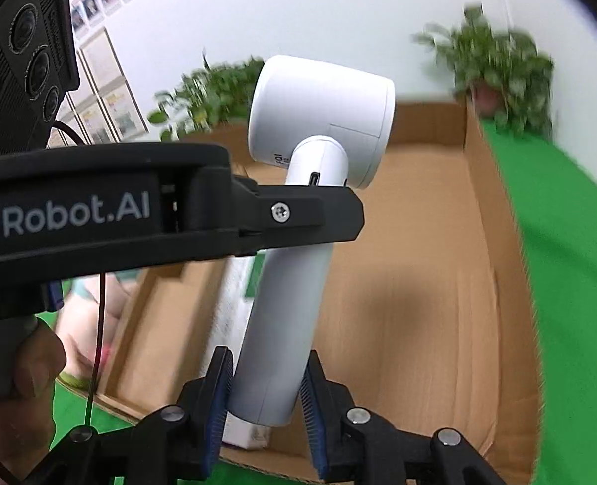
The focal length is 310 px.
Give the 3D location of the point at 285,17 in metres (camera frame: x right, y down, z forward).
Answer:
(-0.018, -0.886, 0.956)

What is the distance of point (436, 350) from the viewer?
0.204m

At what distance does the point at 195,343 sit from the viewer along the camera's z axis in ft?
0.753

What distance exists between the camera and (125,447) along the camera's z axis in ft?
0.184

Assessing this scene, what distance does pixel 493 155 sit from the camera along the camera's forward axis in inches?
8.64

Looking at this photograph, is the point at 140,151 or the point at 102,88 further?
the point at 102,88

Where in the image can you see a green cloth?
[585, 304]

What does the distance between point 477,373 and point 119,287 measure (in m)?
0.320

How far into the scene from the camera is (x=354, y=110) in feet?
0.351

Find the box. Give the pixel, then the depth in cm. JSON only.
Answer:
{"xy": [412, 279], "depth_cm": 24.5}

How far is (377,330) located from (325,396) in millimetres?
154

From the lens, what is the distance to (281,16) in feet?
3.138

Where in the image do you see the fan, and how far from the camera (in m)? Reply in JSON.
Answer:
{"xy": [322, 116], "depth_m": 0.107}

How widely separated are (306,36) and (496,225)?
1109mm

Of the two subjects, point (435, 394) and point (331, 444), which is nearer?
point (331, 444)

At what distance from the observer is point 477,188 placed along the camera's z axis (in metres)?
0.268

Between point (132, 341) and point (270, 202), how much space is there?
23.6 centimetres

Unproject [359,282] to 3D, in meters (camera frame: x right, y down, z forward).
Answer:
(0.053, 0.034, 0.257)

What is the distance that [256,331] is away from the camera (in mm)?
102

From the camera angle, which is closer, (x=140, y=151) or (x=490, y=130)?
(x=140, y=151)
